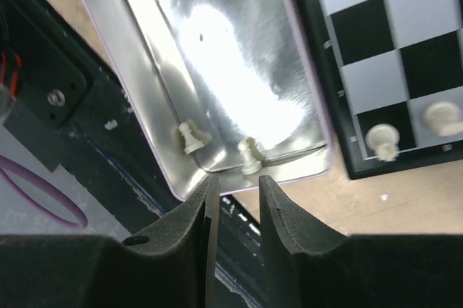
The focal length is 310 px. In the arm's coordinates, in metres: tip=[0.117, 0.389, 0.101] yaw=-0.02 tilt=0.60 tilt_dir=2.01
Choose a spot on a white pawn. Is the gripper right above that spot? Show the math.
White pawn: at (195, 143)
Going straight down, the gripper lands at: (274, 127)
Gap right in the picture ≈ -0.061 m
Gap up in the picture ≈ -0.015 m
Picture right, in the arm's axes = (cos(yaw), sin(yaw)) = (cos(-0.02), sin(-0.02)) = (1.000, -0.020)
Picture up, in the arm's axes = (-sin(yaw), cos(yaw)) = (0.020, 1.000)
Move = gap right × picture right + gap up × picture up = -0.061 × (1.000, -0.020) + (-0.015) × (0.020, 1.000) = (-0.061, -0.014) m
New position = tip + move = (0.117, 0.389) + (-0.061, -0.014) = (0.056, 0.375) m
Length of the move = √((-0.061)² + (-0.014)²) = 0.063 m
Lined up (within 0.02 m)? 0.063 ≥ 0.02, so no
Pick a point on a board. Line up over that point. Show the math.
Board: at (397, 26)
Going straight down, the gripper lands at: (274, 127)
Gap right in the picture ≈ 0.070 m
Gap up in the picture ≈ 0.070 m
Picture right, in the arm's axes = (cos(yaw), sin(yaw)) = (cos(-0.02), sin(-0.02)) = (1.000, -0.020)
Picture up, in the arm's axes = (-sin(yaw), cos(yaw)) = (0.020, 1.000)
Move = gap right × picture right + gap up × picture up = 0.070 × (1.000, -0.020) + 0.070 × (0.020, 1.000) = (0.071, 0.069) m
New position = tip + move = (0.117, 0.389) + (0.071, 0.069) = (0.188, 0.458) m
Length of the move = √(0.071² + 0.069²) = 0.099 m
Lined up already (within 0.02 m)? 0.099 ≥ 0.02, so no
